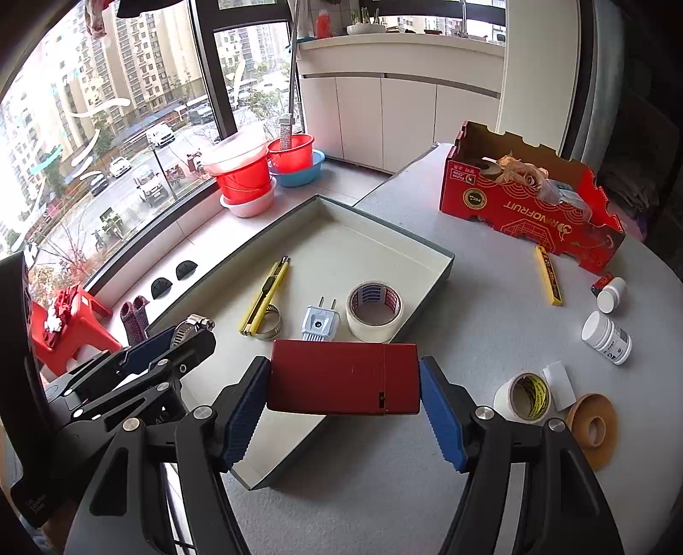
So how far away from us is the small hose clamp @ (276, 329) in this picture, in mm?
Roughly 245 mm.
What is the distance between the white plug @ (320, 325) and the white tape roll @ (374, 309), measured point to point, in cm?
Roughly 5.9 cm.
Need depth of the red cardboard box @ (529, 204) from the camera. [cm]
Roughly 26.5 cm.
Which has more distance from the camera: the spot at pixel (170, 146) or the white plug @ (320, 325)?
The spot at pixel (170, 146).
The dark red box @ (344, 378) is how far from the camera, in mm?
Roughly 108 mm.
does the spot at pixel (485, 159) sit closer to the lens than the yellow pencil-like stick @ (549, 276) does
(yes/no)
No.
